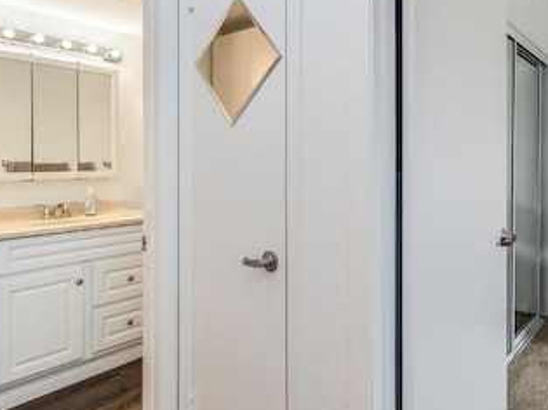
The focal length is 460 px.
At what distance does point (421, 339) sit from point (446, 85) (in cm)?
74

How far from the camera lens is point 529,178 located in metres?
3.04

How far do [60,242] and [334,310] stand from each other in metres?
1.97

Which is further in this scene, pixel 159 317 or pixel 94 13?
pixel 94 13

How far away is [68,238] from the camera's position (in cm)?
277

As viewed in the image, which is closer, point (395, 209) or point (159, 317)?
point (395, 209)

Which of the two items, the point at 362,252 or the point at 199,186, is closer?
the point at 362,252

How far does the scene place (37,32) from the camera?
3113 mm

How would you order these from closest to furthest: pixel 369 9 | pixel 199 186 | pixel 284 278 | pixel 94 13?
pixel 369 9 → pixel 284 278 → pixel 199 186 → pixel 94 13

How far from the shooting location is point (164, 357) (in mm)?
1757

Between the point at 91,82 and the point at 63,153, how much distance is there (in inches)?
20.8

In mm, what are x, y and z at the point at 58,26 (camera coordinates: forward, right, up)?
(3222, -1433, 1225)

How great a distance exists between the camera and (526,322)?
3.14m

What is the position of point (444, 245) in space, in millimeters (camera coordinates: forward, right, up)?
(1346, 519, -120)

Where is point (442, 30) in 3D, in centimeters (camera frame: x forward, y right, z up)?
(127, 51, 52)

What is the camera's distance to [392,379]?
1.24 meters

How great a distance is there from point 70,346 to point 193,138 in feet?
5.74

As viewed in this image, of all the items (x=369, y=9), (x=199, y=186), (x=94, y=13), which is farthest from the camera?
(x=94, y=13)

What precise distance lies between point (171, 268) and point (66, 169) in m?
1.88

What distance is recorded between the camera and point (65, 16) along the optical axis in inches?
126

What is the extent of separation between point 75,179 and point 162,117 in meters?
1.93

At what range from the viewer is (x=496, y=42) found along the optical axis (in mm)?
1616

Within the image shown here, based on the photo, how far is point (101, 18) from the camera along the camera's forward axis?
3.25m
